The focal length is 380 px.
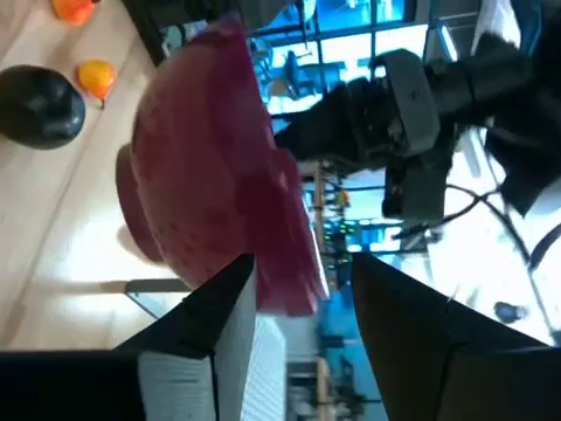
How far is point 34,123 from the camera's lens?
0.821 feet

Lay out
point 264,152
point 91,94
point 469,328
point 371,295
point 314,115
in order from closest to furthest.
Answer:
point 469,328 → point 371,295 → point 264,152 → point 314,115 → point 91,94

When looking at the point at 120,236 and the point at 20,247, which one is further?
the point at 120,236

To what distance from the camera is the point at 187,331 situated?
0.06 metres

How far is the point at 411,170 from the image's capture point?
277 mm

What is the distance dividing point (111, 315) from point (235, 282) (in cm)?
33.6

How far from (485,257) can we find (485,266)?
8.8 centimetres

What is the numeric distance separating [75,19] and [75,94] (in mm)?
105

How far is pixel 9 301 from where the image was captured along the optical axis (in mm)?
260

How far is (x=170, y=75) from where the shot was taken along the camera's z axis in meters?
0.15

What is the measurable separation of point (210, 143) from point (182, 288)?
285 mm

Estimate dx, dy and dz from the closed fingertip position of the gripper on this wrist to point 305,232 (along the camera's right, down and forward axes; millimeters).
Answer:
(0, -10, 28)

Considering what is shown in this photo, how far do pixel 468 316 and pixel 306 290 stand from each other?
0.08 meters

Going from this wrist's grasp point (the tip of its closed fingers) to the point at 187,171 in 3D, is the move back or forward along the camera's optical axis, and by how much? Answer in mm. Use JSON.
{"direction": "forward", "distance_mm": 30}

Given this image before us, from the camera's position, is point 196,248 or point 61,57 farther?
point 61,57

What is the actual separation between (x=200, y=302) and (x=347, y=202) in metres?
3.80

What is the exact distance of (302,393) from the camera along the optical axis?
10.062 ft

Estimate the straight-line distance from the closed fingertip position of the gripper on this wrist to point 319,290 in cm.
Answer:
3.9

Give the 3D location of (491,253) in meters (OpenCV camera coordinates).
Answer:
(2.272, 0.459, 4.109)

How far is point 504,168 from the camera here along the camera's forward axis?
0.26 m

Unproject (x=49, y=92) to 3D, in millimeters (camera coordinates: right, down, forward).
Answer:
(-155, -79, 252)

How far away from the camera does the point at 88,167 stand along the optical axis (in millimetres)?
352

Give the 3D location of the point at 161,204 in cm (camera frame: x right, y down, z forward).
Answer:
(-4.6, -0.2, 14.6)

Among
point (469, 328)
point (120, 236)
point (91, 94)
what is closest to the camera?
point (469, 328)

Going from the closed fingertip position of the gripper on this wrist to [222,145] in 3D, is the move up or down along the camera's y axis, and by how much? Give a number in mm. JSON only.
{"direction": "up", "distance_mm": 41}

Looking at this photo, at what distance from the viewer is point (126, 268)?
15.87 inches

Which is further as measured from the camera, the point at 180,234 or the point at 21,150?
the point at 21,150
